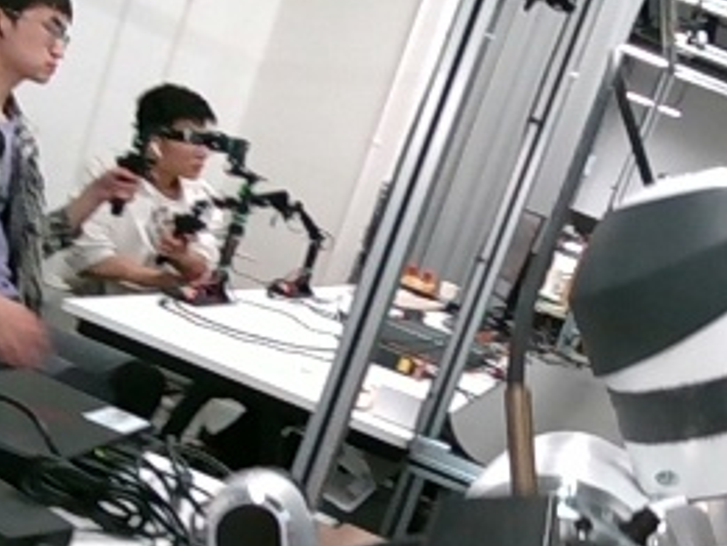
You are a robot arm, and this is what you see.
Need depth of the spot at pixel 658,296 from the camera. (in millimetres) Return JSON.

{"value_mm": 441}

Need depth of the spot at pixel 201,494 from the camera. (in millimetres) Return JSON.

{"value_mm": 1342}

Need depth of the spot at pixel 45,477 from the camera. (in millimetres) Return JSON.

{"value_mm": 1162}

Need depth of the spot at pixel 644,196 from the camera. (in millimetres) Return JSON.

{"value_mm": 475}

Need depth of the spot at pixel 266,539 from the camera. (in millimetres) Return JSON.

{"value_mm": 290}

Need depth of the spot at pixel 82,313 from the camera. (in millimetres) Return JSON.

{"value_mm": 2431}

